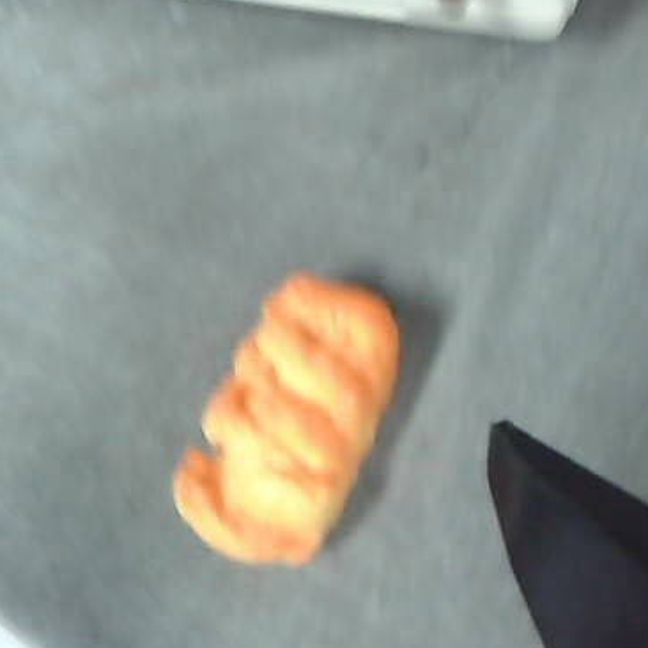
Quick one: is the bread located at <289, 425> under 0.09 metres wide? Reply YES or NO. YES.
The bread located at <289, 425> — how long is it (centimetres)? 10.8
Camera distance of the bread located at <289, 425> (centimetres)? 28.6
